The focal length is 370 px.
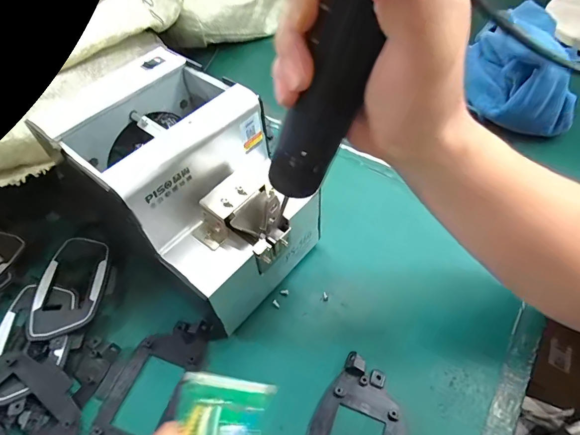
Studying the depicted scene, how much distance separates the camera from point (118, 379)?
29.7cm

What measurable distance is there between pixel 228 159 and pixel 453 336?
0.231 metres

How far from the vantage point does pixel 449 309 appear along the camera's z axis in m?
0.315

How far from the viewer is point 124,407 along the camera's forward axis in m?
0.284

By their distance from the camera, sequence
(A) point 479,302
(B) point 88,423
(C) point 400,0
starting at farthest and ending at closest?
(A) point 479,302
(B) point 88,423
(C) point 400,0

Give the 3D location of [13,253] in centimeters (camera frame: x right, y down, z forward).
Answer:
(-26.7, 3.5, 36.1)

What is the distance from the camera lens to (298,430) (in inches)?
10.60

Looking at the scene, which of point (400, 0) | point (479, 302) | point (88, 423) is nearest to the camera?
point (400, 0)

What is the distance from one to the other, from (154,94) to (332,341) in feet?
0.822

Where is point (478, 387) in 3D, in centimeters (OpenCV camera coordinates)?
(14.1, 12.7, 27.8)

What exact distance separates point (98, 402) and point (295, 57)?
0.286 m

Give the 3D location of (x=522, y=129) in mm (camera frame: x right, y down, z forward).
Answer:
(275, -104, 443)

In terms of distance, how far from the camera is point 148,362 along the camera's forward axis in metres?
0.305

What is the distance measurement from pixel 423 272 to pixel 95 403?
0.936 feet

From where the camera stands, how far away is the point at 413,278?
32.9 cm

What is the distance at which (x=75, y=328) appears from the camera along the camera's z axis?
0.313 m

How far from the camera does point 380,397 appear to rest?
0.903ft

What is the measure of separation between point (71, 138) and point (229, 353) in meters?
0.207

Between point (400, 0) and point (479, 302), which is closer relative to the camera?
point (400, 0)

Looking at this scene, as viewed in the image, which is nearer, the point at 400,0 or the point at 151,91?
the point at 400,0

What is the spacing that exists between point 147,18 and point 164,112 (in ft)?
0.565

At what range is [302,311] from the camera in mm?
324
